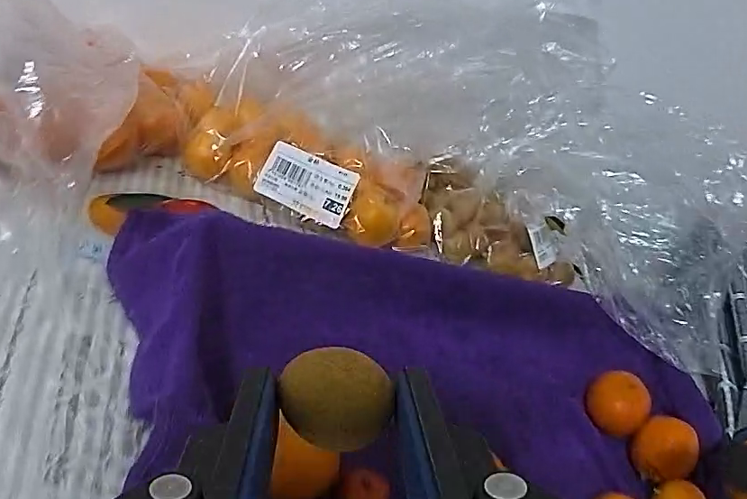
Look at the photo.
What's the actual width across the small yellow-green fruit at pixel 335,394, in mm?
25 mm
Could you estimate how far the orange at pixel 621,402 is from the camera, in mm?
285 mm
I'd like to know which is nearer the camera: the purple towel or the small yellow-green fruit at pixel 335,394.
the small yellow-green fruit
